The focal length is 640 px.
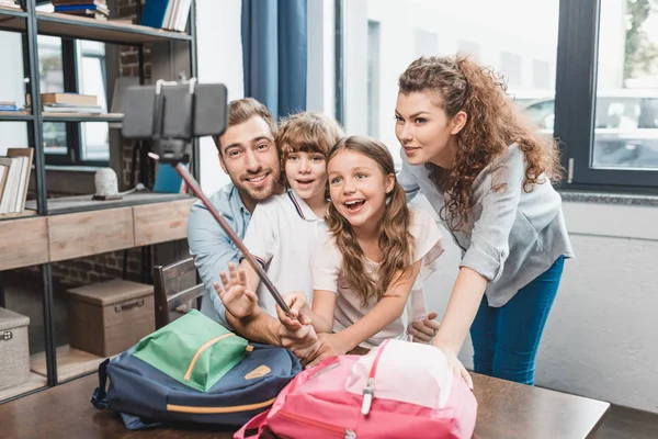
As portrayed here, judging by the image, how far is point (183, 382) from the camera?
1.00 m

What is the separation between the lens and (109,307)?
2.88 meters

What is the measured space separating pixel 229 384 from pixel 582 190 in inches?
84.9

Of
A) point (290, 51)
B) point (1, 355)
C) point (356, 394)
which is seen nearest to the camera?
point (356, 394)

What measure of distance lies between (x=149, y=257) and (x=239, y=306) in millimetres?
2426

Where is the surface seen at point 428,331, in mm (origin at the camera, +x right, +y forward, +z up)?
(238, 1525, -269)

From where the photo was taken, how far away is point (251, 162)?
1572 mm

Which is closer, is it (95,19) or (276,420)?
(276,420)

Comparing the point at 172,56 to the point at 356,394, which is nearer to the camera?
the point at 356,394

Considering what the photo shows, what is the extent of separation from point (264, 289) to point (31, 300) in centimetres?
343

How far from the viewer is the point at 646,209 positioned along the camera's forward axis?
97.0 inches

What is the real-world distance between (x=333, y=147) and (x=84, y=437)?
0.83m

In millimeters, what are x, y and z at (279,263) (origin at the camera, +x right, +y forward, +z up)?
(-119, 1520, -106)

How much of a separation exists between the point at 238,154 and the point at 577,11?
5.83 ft

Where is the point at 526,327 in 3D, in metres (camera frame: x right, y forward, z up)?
(0.58, 1.88, -0.32)

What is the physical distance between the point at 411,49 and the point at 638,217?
1.41m

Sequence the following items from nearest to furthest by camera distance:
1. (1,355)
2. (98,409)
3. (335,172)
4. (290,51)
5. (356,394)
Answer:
(356,394) < (98,409) < (335,172) < (1,355) < (290,51)

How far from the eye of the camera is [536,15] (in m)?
2.81

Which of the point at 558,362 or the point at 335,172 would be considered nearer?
the point at 335,172

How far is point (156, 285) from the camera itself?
1.55 m

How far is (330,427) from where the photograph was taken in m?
0.87

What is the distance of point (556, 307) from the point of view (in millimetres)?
2695

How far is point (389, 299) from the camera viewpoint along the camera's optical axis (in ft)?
4.57
